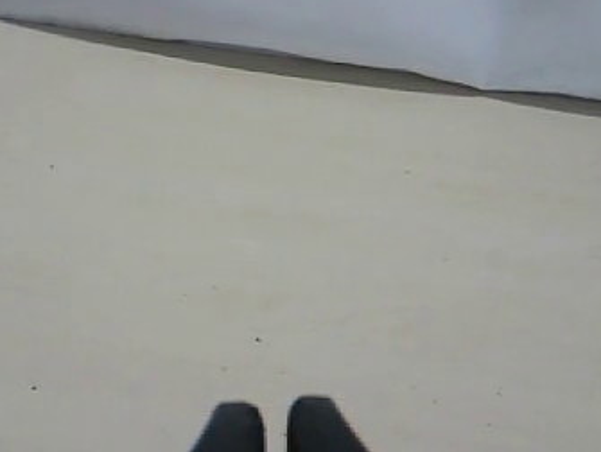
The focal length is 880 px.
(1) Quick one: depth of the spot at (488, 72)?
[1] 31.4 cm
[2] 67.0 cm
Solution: 2
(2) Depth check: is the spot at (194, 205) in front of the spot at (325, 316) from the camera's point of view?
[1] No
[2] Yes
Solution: 1
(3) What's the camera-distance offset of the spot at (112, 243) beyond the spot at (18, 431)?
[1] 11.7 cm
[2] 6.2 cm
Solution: 1
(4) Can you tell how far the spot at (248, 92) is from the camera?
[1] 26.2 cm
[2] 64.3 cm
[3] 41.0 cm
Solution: 2
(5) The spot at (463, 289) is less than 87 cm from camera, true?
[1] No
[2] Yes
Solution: 2
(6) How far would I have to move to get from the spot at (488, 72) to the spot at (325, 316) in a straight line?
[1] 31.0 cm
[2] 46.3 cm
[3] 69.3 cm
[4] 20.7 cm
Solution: 1
